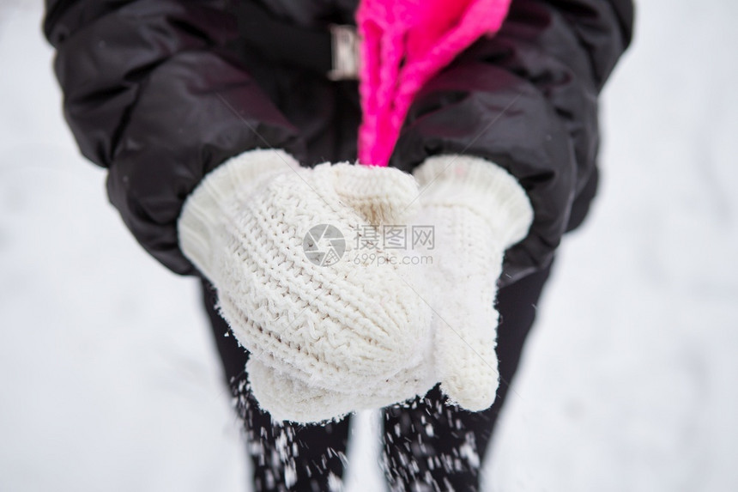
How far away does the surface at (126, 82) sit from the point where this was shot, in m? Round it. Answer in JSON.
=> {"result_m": 0.59}
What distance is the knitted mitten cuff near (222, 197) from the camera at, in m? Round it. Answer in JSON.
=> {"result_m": 0.56}
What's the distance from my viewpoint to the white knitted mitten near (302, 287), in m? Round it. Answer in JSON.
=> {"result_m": 0.47}
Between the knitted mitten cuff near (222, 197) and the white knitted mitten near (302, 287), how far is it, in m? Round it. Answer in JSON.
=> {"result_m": 0.13}
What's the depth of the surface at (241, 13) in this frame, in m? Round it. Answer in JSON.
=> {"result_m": 0.67}
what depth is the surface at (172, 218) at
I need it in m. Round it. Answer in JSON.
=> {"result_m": 0.59}
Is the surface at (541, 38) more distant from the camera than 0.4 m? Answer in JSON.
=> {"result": true}
